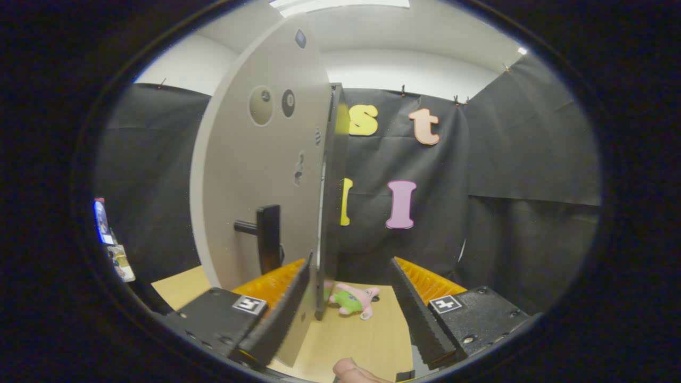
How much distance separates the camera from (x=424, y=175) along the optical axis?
37.08 inches

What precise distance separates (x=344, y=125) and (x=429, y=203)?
709 millimetres

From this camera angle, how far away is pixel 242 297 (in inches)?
2.71

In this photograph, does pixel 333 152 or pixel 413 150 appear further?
pixel 413 150

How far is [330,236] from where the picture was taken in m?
0.53

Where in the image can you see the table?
(367, 340)

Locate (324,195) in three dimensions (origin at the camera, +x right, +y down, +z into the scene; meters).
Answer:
(-0.056, -0.009, 0.447)

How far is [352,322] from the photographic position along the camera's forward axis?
0.53 meters

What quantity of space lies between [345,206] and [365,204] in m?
0.12

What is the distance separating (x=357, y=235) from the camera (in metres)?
1.02

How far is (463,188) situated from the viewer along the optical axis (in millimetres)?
908

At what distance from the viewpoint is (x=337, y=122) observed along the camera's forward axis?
17.31 inches

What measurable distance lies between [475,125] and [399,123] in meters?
0.52

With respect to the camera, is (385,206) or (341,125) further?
(385,206)

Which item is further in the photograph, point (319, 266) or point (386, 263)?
point (386, 263)

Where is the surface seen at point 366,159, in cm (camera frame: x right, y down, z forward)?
(11.8, -25.7, 98.5)

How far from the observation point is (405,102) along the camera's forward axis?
36.07 inches

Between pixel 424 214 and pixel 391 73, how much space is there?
1160 millimetres
